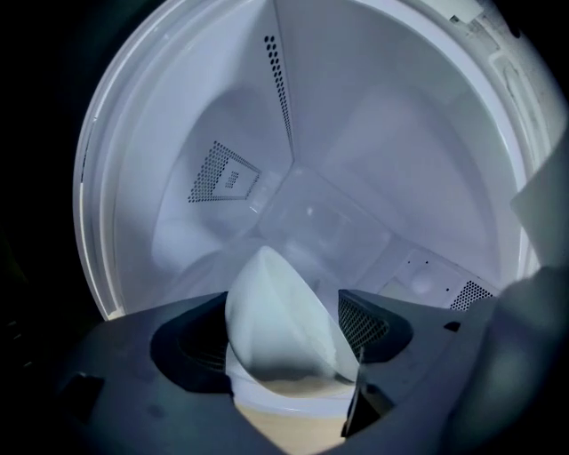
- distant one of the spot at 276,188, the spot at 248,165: spot at 276,188
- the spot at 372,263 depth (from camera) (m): 0.273
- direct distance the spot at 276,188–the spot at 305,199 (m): 0.063
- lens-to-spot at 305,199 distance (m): 0.274
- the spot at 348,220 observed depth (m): 0.274
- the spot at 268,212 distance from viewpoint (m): 0.282
